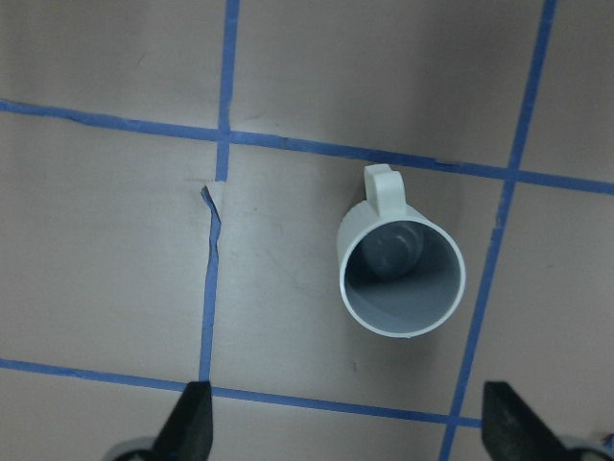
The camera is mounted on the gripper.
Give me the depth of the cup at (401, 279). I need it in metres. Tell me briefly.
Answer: The cup at (401, 279) sits 0.381 metres from the camera.
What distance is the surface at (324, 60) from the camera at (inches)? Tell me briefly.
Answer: The range from the camera to the surface at (324, 60) is 13.7 inches.
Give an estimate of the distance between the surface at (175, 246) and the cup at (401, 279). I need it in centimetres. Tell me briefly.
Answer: The distance separating the surface at (175, 246) and the cup at (401, 279) is roughly 19.7 centimetres.
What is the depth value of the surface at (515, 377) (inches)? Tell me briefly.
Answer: The estimated depth of the surface at (515, 377) from the camera is 16.3 inches.
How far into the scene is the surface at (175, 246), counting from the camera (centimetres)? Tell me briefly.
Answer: From where the picture was taken, the surface at (175, 246) is about 38.5 centimetres away.
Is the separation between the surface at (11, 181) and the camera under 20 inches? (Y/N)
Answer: Y.
